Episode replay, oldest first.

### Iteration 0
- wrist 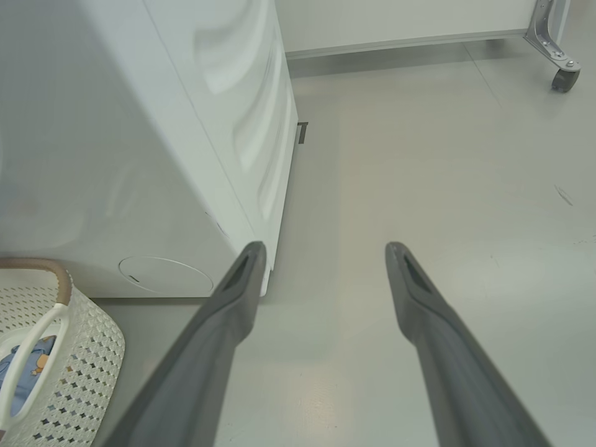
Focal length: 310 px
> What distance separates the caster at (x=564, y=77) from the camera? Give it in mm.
680 mm.

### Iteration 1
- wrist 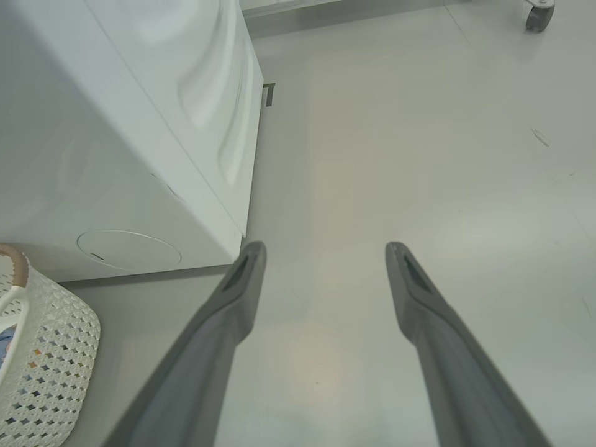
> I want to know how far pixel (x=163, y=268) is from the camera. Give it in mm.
424 mm.
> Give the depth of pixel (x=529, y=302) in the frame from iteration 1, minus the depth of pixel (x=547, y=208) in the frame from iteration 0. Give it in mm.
-144 mm.

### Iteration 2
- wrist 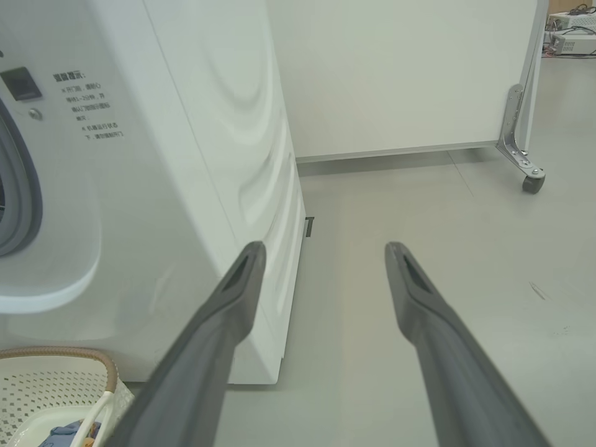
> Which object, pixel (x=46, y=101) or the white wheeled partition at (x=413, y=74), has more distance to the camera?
The white wheeled partition at (x=413, y=74).
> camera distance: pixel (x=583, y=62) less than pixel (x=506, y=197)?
No.
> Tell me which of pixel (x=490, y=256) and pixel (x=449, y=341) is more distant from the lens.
Pixel (x=490, y=256).

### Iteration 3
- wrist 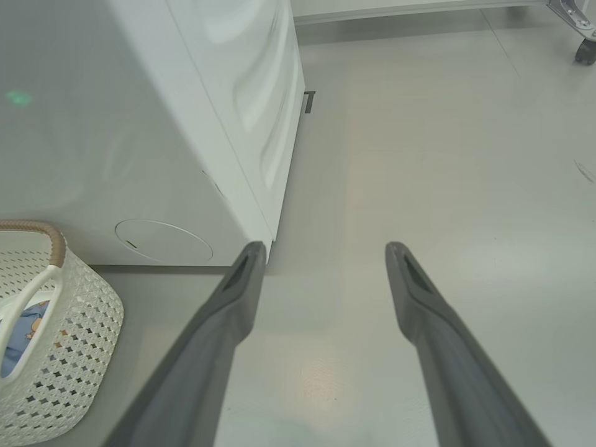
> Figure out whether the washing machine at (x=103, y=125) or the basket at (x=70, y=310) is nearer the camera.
The washing machine.
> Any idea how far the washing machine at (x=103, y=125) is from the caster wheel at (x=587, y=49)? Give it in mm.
928 mm.
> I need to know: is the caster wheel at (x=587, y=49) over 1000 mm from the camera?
No.
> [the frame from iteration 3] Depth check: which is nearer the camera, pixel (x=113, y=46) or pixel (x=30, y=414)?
Pixel (x=113, y=46).

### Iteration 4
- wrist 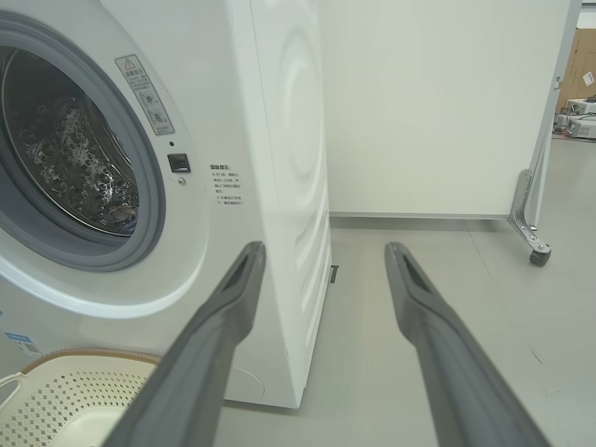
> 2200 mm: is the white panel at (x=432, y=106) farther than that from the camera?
No.
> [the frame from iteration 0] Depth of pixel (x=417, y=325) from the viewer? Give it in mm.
82 mm.
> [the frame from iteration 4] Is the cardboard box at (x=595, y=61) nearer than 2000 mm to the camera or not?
No.

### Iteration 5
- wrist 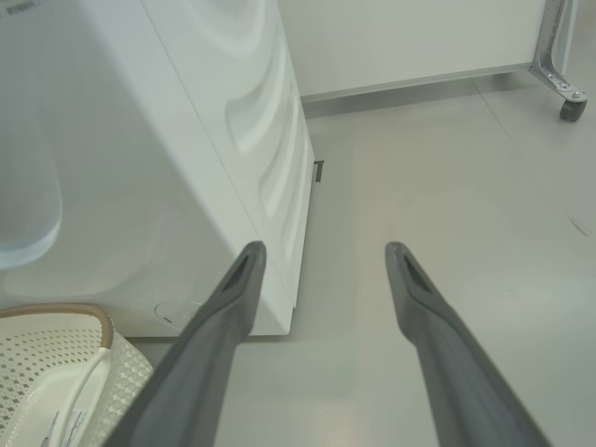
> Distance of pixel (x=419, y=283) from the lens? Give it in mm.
93 mm.
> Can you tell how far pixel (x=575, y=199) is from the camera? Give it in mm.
536 mm.
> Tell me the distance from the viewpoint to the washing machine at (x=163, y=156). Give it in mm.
227 mm.
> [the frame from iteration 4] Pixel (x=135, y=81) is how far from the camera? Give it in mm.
321 mm.
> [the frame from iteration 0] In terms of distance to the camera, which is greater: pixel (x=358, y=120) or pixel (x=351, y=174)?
Pixel (x=358, y=120).
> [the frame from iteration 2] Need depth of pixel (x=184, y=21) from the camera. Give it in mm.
281 mm.
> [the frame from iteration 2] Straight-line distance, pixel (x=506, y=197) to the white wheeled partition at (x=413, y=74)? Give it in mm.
430 mm.
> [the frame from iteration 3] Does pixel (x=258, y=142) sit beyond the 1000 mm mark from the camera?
No.
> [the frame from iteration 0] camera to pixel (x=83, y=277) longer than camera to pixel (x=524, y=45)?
No.
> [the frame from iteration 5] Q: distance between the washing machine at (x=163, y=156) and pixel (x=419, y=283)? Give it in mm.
201 mm.
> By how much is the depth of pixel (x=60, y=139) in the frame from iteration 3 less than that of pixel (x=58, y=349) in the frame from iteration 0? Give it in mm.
48 mm.
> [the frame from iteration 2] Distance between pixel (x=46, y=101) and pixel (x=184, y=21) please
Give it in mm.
131 mm.
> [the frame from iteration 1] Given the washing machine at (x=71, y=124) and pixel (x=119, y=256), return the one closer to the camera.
The washing machine at (x=71, y=124).
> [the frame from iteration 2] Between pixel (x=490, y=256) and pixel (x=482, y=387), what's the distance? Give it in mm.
711 mm.
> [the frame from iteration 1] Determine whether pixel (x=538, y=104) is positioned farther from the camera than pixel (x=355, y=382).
Yes.
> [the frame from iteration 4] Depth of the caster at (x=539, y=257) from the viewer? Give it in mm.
870 mm.
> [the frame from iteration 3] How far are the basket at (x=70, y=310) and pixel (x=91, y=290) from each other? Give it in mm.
40 mm.
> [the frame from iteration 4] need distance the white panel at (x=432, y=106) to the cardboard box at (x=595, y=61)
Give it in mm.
3495 mm.
